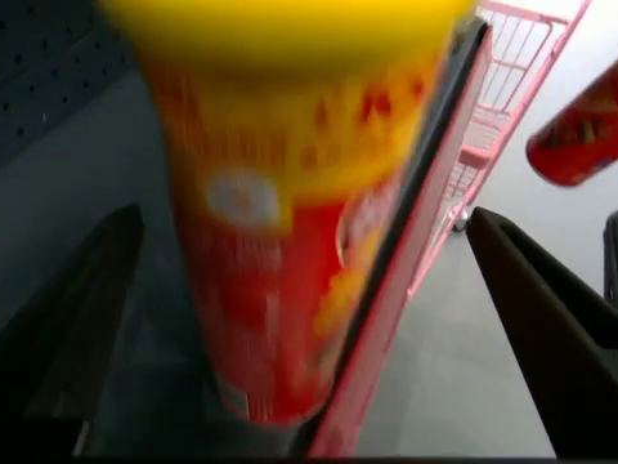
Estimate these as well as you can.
Prompt: Okay, the spot at (0,228) versus the spot at (443,322): which one's closer to the camera?
Response: spot at (0,228)

Prompt: What is the depth value of the spot at (193,418) (inches)?
Response: 8.5

Prompt: The spot at (287,431) or the spot at (493,364), farther from camera?
Response: spot at (493,364)

Prompt: Give me the depth of the spot at (377,346). (Unit: inches)
Response: 10.6

Prompt: Looking at this photo, what's the depth of the spot at (413,227) (inches)?
Response: 12.5

